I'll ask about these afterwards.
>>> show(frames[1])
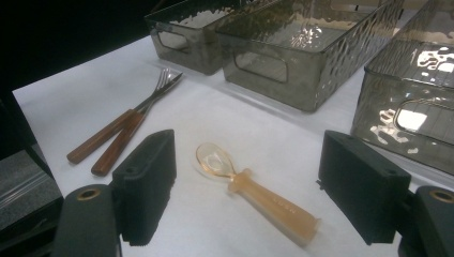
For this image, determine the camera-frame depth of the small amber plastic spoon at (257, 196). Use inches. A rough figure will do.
8
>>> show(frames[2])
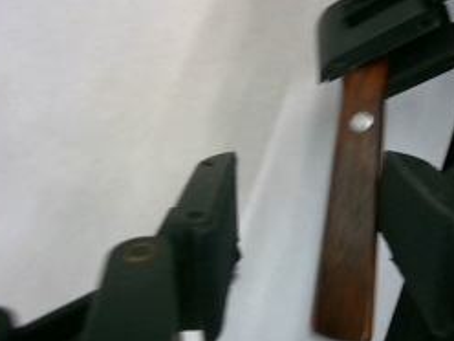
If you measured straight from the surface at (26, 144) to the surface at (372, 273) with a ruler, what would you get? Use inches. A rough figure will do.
6
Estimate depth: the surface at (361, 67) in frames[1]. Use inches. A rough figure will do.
13
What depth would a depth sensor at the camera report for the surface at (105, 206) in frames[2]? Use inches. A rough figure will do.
7
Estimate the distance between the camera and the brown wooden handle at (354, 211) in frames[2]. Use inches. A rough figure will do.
4
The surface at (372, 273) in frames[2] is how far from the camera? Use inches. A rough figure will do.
4
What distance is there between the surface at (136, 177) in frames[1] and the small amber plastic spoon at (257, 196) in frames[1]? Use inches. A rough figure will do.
6
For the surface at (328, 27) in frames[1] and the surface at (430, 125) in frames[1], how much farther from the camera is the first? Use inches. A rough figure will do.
11
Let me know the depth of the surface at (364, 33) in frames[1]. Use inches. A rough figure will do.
11
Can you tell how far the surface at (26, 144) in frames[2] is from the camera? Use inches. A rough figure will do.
7
